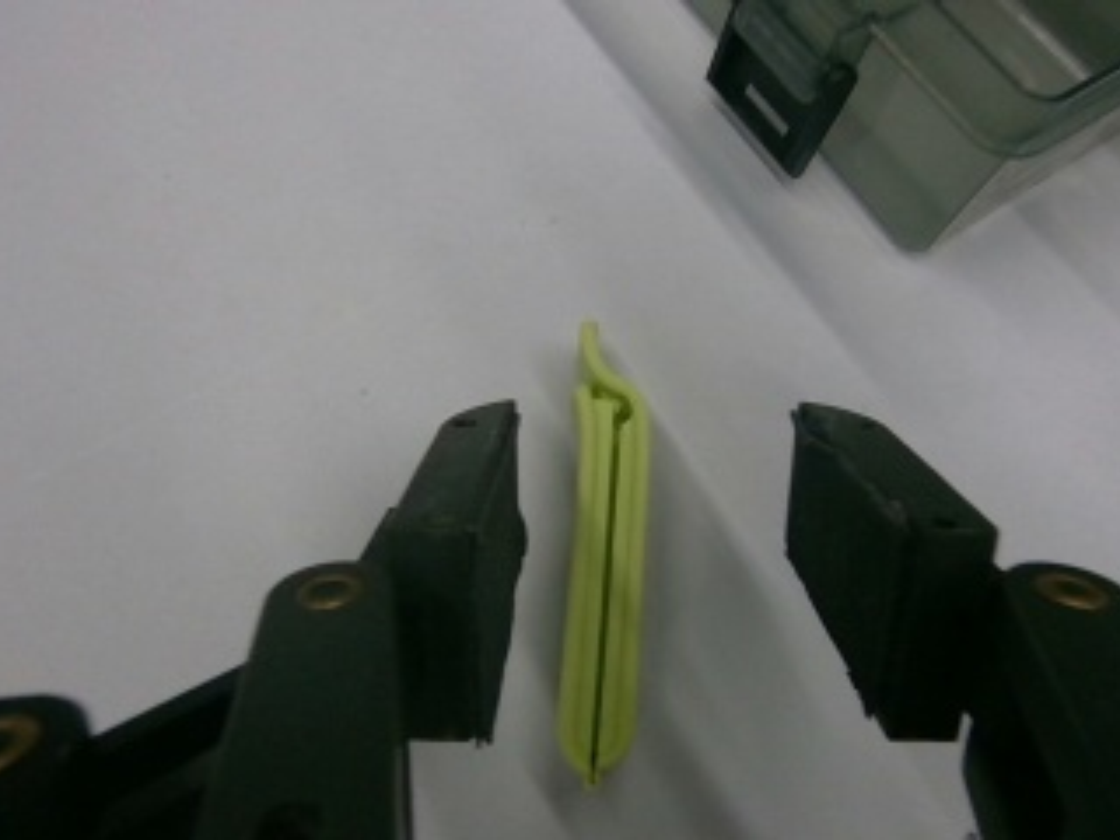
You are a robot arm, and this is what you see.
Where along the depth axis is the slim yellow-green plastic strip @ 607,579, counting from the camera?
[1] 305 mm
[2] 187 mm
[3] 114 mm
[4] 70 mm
3
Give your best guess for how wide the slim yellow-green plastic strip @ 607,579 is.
11 mm
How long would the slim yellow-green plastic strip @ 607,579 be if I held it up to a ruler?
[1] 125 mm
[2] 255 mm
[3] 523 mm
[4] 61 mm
4
